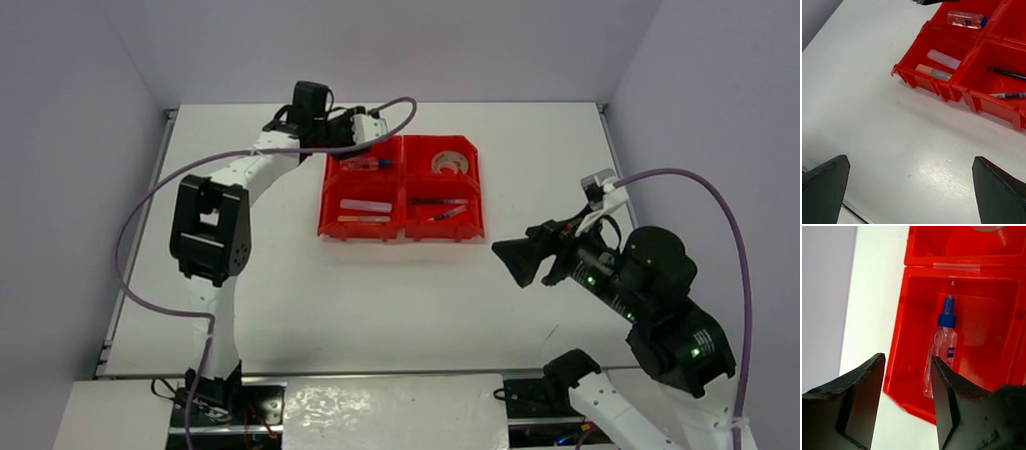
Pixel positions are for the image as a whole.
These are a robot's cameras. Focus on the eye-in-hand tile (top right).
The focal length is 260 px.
Q: How far apart, point to point, are the spot at pixel (987, 113) and the spot at pixel (1015, 182), in cm?
A: 41.4
Q: How far apart, point to point, are the red bin block at pixel (1021, 117) and the spot at pixel (874, 153), in cm?
A: 30.3
Q: How far apart, point to point, are the spot at pixel (966, 182) and the spot at pixel (817, 135), in cm?
A: 38.8
Q: How far apart, point to point, are the spot at pixel (845, 179) and the spot at pixel (851, 210), in cm?
A: 40.7
Q: Tell me: the red bin block at pixel (1021, 117) or the spot at pixel (1015, 182), which is nearer the camera?
A: spot at pixel (1015, 182)
Q: Let me know the depth of the spot at pixel (966, 182). Answer in cm.
A: 45.4
Q: So how far away from us is the spot at pixel (987, 113) in this picture, in cm?
A: 50.1
